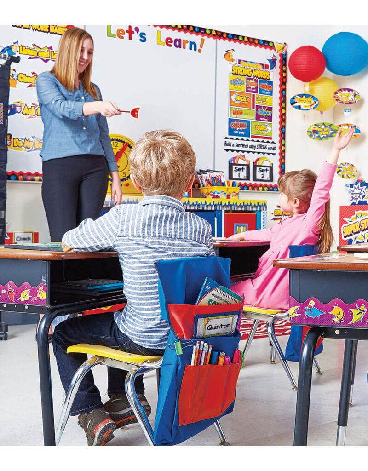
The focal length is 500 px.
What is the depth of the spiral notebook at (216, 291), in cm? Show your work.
Edge pixels: (196, 299), (242, 299)
Real size parallel to the image plane ≈ 11.2 cm
Apparent size = 242 - 196 = 46 px
Depth = focal length × real size / apparent size = 500 × 11.2 / 46 = 121.7 cm
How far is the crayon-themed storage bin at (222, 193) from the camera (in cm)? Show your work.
Edge pixels: (199, 192), (239, 192)
Real size parallel to the image plane ≈ 31.6 cm
Apparent size = 239 - 199 = 40 px
Depth = focal length × real size / apparent size = 500 × 31.6 / 40 = 395.0 cm
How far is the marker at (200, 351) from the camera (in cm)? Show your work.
Edge pixels: (202, 340), (198, 365)
Real size parallel to the image plane ≈ 6.0 cm
Apparent size = √((202 - 198)² + (365 - 340)²) = 25 px
Depth = focal length × real size / apparent size = 500 × 6.0 / 25 = 120.0 cm
